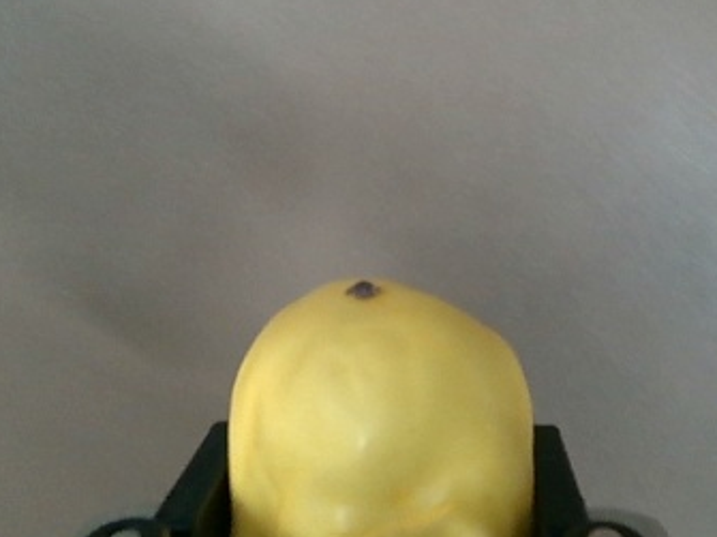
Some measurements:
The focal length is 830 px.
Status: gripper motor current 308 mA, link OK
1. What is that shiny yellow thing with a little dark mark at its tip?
It's a smooth, rounded object that looks like a fruit or a toy one, though I can't tell which kind.
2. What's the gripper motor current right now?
308 mA
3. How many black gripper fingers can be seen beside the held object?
Two, one on each side.
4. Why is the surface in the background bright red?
The background surface isn't red; it's a plain grey.
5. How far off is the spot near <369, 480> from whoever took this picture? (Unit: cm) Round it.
12
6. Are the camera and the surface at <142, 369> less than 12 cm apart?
No
